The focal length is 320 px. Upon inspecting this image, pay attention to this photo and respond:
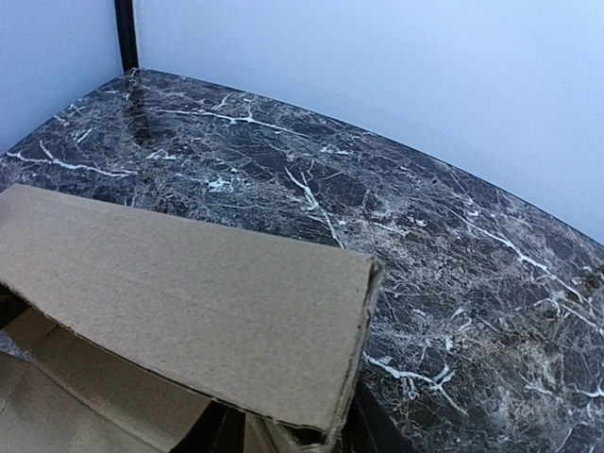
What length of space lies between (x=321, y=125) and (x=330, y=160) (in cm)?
9.3

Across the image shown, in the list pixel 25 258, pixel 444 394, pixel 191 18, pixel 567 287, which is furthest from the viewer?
pixel 191 18

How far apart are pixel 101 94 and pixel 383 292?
24.10 inches

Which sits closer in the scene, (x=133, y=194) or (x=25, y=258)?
(x=25, y=258)

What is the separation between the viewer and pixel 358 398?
7.7 cm

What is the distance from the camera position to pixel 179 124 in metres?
0.476

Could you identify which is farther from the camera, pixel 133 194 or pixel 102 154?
pixel 102 154

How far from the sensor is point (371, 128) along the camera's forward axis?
538 mm

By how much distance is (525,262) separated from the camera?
1.238 ft

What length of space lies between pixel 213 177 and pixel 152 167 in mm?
90

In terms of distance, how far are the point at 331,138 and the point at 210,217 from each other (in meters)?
0.241

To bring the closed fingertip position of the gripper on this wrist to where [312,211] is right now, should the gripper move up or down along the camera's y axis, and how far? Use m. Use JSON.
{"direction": "up", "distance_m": 0.071}

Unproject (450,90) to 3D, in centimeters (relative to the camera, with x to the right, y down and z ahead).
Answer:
(25.2, -22.0, 44.4)

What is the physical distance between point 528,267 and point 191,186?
0.475 metres

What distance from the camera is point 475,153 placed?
489 mm

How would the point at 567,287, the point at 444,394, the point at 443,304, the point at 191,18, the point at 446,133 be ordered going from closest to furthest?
the point at 444,394 → the point at 443,304 → the point at 567,287 → the point at 446,133 → the point at 191,18

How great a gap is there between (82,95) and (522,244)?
2.874 feet

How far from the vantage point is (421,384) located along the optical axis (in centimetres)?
26.2

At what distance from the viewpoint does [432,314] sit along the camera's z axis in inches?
12.29

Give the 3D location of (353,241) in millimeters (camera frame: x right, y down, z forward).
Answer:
(69, 15, 365)

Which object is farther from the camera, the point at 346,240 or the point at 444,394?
the point at 346,240

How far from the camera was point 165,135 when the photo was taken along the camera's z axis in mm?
452

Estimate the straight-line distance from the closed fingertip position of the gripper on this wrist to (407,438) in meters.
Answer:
0.212

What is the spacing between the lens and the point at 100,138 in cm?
43.6

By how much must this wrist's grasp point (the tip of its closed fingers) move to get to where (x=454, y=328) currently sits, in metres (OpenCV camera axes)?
(0.171, 0.055, 0.209)

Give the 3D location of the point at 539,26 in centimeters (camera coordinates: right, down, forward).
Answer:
(35.8, -29.1, 31.1)

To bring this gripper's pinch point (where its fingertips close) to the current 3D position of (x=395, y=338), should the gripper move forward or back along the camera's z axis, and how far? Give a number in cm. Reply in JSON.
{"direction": "forward", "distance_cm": 19.8}
